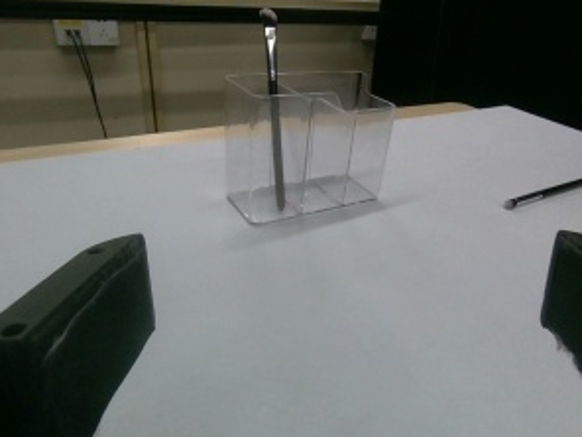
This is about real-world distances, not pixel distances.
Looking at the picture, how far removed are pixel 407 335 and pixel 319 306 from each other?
5.5cm

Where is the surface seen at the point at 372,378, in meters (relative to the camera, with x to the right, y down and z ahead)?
(0.042, 0.082, 0.215)

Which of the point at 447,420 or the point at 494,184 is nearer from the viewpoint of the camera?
the point at 447,420

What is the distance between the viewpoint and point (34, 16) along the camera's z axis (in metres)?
0.92

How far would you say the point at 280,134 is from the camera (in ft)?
0.98

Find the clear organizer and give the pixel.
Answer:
(309, 144)

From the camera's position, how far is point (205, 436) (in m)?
0.18

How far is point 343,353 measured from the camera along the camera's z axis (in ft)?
0.75

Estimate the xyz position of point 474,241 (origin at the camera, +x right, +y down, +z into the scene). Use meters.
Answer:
(0.147, 0.018, 0.336)

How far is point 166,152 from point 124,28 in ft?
3.64

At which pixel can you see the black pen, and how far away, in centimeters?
(549, 191), 41.4 centimeters

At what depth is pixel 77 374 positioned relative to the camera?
6.6 cm

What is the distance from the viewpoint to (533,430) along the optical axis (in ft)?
0.64

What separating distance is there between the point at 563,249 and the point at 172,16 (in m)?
1.14

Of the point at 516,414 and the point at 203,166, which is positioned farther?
the point at 203,166

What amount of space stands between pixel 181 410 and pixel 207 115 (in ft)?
5.07

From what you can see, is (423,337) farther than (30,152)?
No

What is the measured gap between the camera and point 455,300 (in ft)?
0.89

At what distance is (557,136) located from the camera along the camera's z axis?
0.58m
